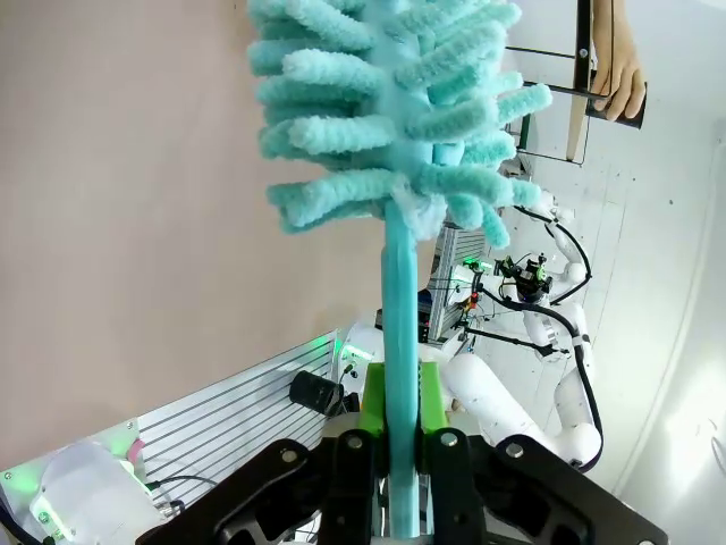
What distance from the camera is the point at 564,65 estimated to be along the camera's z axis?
2.809 metres

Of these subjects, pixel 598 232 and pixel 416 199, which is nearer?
pixel 416 199

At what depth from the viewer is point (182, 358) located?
1.350 ft

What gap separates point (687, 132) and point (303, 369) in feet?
11.664

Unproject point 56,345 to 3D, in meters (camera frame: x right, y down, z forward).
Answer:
(-0.254, 0.055, 0.269)

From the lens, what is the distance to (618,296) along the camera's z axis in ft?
10.099

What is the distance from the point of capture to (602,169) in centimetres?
300.9

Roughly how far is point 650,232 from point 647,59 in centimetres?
142.2

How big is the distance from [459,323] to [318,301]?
77.68 inches

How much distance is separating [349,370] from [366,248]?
1.394 feet

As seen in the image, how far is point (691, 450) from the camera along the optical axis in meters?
2.010

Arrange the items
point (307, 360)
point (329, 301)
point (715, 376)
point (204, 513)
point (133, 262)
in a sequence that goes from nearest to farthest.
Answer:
point (204, 513)
point (133, 262)
point (329, 301)
point (307, 360)
point (715, 376)

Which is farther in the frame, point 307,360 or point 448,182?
point 307,360

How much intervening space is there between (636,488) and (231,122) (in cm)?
396.2

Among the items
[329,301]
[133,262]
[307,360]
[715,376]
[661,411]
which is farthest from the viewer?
[661,411]

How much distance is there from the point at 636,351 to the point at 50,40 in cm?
393.2

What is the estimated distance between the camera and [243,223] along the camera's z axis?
458 mm

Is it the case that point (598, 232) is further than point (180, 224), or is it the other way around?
point (598, 232)

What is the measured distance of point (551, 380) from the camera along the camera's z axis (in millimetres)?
3305

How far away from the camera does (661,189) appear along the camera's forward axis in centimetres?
274.9

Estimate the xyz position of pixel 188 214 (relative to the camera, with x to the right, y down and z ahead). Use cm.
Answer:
(-17.5, -6.5, 38.1)

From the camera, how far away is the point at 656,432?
9.097 feet

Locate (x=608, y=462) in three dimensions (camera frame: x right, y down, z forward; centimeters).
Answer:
(235.4, 176.8, 321.1)
